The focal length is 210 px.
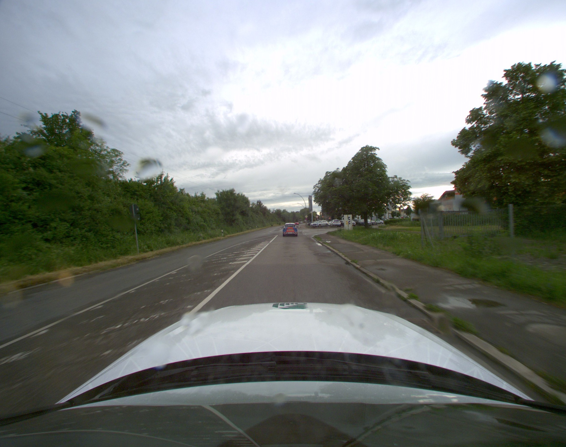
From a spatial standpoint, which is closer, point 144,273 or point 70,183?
point 144,273

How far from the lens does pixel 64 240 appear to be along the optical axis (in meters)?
11.2

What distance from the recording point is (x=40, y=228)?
10.7m

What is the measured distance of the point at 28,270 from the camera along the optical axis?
8041 mm

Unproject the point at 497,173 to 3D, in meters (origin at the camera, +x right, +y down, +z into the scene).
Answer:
(14.48, -3.31, 14.54)

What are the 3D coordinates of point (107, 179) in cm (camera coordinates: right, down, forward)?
(-1521, -357, 1795)

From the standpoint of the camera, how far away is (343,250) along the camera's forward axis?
34.4ft

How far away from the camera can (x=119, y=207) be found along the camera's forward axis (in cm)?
1560

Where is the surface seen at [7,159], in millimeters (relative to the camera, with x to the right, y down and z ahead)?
(-15597, -3430, 11807)

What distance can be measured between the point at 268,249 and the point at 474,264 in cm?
894

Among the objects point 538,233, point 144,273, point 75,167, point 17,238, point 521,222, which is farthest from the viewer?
point 75,167

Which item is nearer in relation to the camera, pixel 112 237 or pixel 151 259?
pixel 151 259

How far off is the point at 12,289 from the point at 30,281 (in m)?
0.46

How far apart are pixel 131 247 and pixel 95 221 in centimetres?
272

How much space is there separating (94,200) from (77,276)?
29.0 ft

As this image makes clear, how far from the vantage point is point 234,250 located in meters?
12.7

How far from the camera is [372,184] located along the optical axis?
81.8ft

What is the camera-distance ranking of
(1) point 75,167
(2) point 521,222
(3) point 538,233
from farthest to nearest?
(1) point 75,167, (2) point 521,222, (3) point 538,233

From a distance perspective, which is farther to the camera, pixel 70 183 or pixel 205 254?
pixel 70 183

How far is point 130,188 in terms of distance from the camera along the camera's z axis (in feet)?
66.3

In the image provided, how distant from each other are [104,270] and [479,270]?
12649mm

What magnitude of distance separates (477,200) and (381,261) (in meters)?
15.8

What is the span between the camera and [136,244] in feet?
40.3
